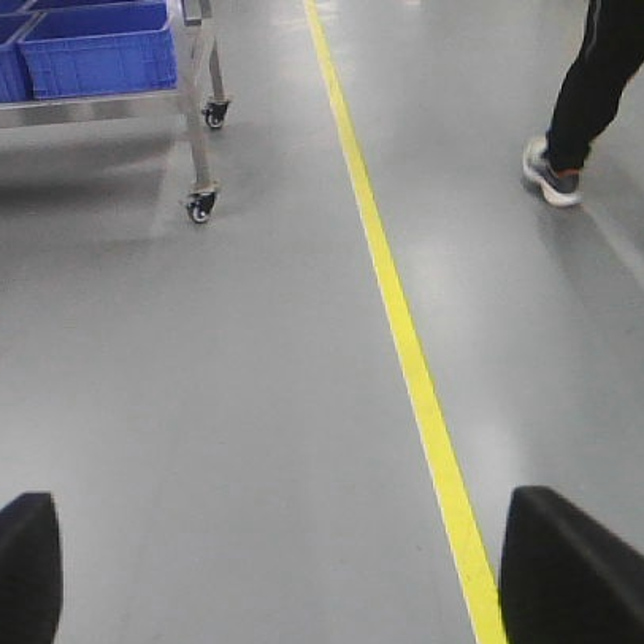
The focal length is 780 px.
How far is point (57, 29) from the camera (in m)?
2.373
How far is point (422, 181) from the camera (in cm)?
245.6
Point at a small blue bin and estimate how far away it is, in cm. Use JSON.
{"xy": [102, 48], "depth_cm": 212.5}
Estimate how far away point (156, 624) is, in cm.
125.9
